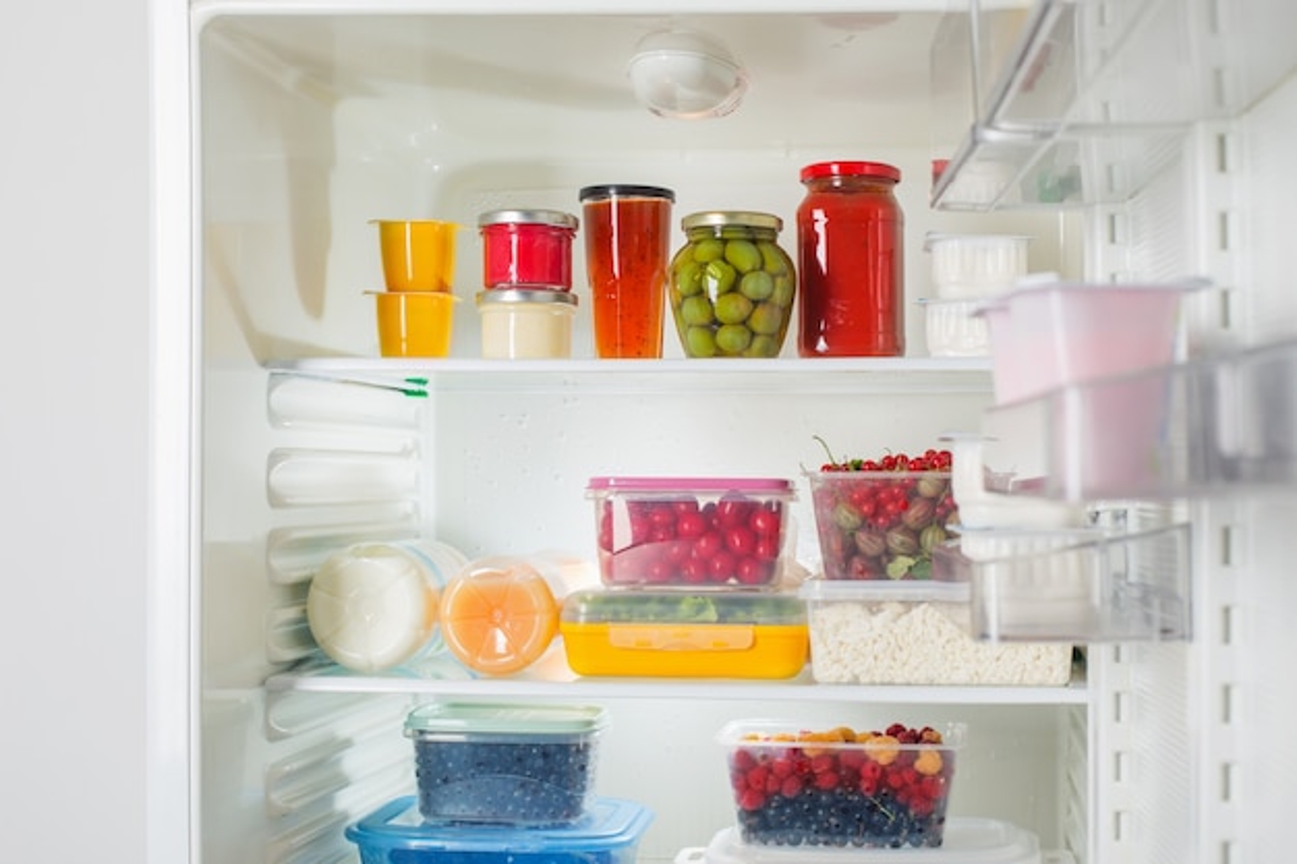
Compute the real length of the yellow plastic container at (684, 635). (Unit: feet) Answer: 0.6 feet.
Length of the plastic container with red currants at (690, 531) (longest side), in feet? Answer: Best guess, 0.5 feet.
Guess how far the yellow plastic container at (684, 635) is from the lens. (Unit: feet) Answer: It's about 5.8 feet away.
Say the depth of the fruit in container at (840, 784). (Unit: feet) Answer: It's 5.7 feet away.
